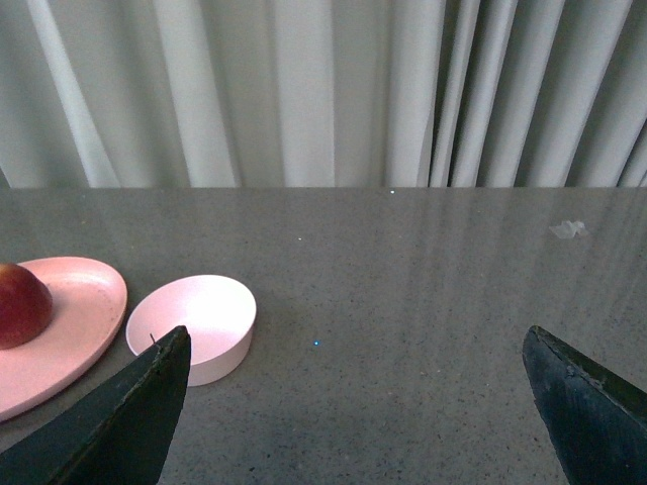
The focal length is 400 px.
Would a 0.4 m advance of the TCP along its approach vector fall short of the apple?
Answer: No.
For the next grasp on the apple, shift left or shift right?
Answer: left
